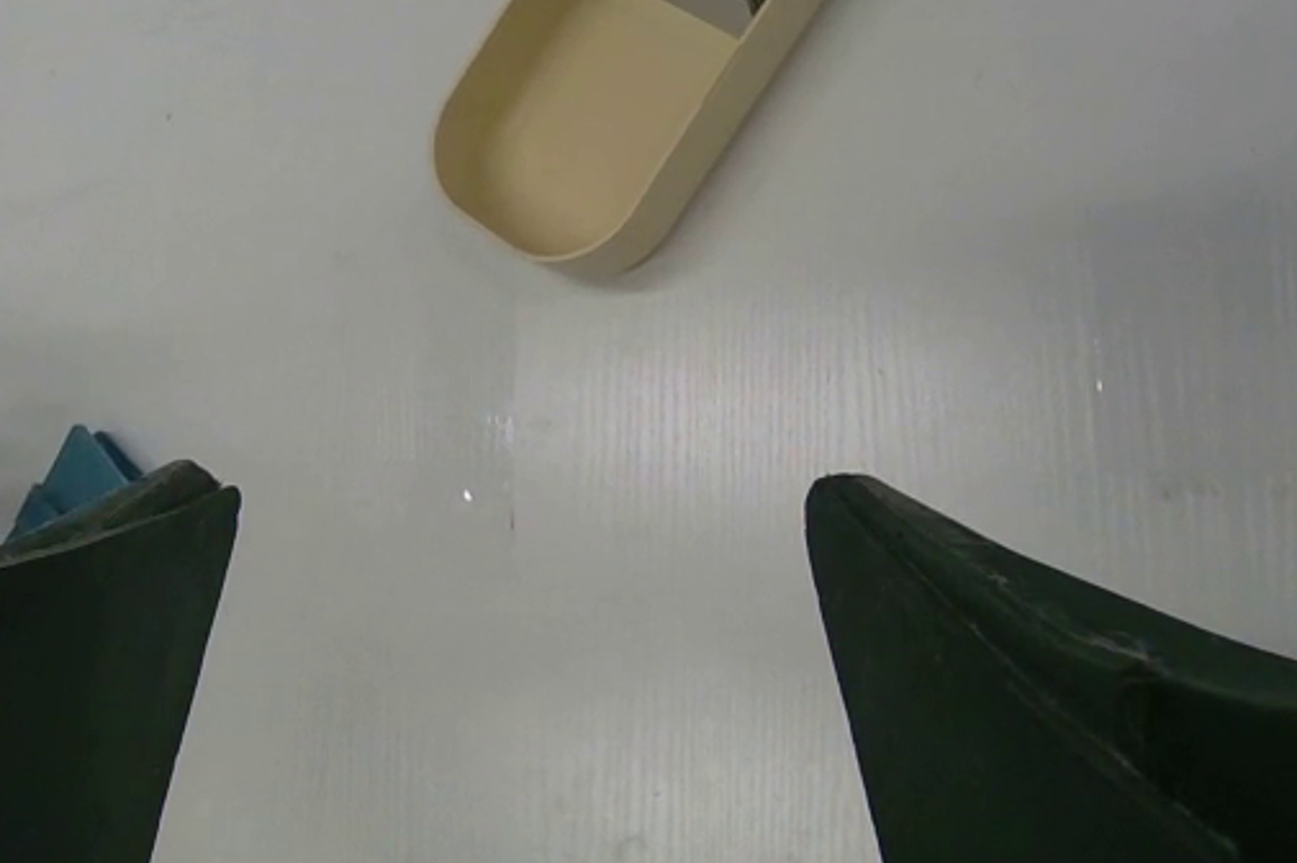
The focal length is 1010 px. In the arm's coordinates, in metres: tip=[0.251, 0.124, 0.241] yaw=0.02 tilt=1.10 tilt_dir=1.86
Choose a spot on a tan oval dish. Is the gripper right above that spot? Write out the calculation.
Tan oval dish: pixel (599, 101)
Spot straight below the gripper: (830, 511)
Offset right in the picture ≈ -0.087 m
Offset up in the picture ≈ 0.169 m
Picture right, in the arm's axes = (cos(yaw), sin(yaw)) = (cos(0.02), sin(0.02)) = (1.000, 0.020)
Picture up, in the arm's axes = (-sin(yaw), cos(yaw)) = (-0.020, 1.000)
Move = offset right * picture right + offset up * picture up = -0.087 * (1.000, 0.020) + 0.169 * (-0.020, 1.000) = (-0.090, 0.167) m
Goal = tip + move = (0.251, 0.124) + (-0.090, 0.167) = (0.161, 0.291) m
Distance to move = sqrt((-0.090)^2 + 0.167^2) = 0.190 m
Lined up (within 0.02 m)? 0.190 >= 0.02, so no
